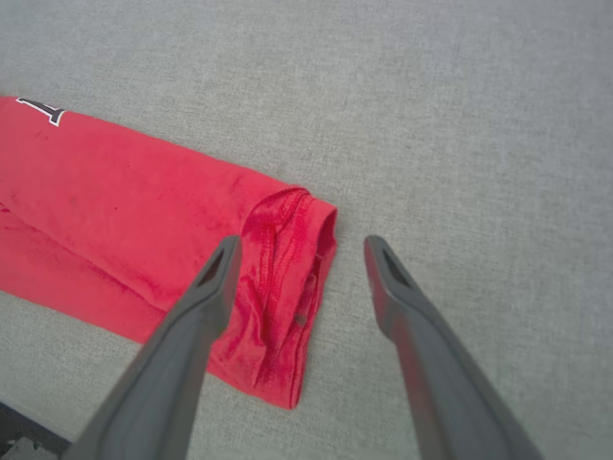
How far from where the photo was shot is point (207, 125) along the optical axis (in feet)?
0.730

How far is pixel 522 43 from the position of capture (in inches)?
8.39

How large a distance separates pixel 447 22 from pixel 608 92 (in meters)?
0.117

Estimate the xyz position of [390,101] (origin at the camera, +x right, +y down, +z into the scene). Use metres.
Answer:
(0.056, -0.087, 0.209)

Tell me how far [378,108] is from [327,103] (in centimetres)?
3.5

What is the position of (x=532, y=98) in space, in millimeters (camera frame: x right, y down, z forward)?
(146, -85, 198)

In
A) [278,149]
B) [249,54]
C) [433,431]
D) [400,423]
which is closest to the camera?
[433,431]

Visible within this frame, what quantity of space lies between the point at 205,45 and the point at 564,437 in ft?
1.131

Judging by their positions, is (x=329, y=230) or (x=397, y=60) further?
(x=397, y=60)

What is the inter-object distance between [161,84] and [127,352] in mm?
201

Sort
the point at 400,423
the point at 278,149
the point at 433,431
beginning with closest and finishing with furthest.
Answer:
the point at 433,431 < the point at 400,423 < the point at 278,149

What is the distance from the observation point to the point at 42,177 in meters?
0.218

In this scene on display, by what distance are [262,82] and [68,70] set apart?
19.2 centimetres

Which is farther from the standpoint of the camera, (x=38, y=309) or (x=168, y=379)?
(x=38, y=309)

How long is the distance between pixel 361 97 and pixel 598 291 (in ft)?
0.584

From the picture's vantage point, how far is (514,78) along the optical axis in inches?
8.04

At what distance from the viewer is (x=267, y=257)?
0.568 feet

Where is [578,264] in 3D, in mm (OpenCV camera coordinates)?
(148, 19, 167)

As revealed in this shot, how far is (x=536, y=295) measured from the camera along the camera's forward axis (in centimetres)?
16.5

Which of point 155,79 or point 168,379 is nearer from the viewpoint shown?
point 168,379

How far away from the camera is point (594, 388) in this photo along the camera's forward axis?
15.1 cm

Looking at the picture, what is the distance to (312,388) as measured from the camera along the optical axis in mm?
173

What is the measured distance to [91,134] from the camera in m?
0.223
